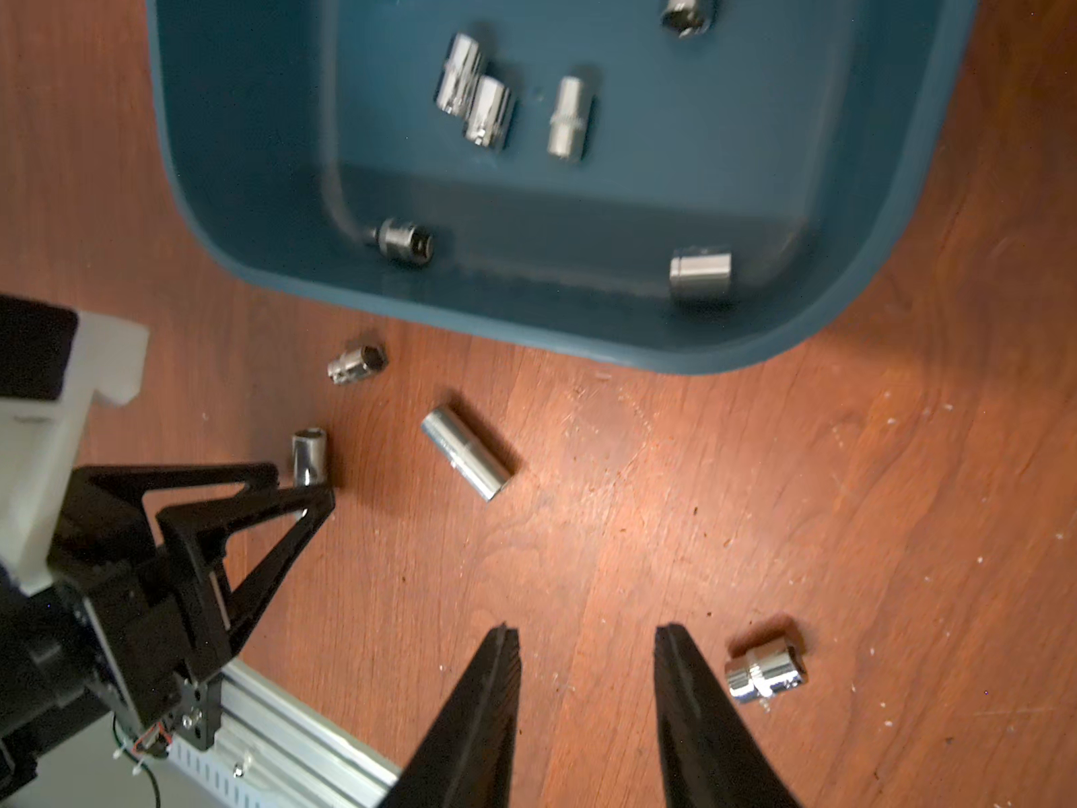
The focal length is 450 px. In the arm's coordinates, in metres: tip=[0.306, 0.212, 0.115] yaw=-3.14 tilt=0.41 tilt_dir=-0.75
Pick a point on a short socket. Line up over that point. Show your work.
Short socket: at (492, 105)
Going straight down, the gripper lands at: (672, 481)
Offset right in the image ~ -0.072 m
Offset up in the image ~ 0.138 m
Image right, in the arm's axes = (cos(yaw), sin(yaw)) = (cos(-3.14), sin(-3.14)) = (-1.000, -0.002)
Image up, in the arm's axes = (-sin(yaw), cos(yaw)) = (0.002, -1.000)
Move = offset right * image right + offset up * image up = -0.072 * (-1.000, -0.002) + 0.138 * (0.002, -1.000) = (0.072, -0.138) m
New position = tip + move = (0.306, 0.212) + (0.072, -0.138) = (0.378, 0.074) m
Distance to move = sqrt(0.072**2 + (-0.138)**2) = 0.156 m
Lined up before moving (within 0.02 m)? 0.156 >= 0.02, so no
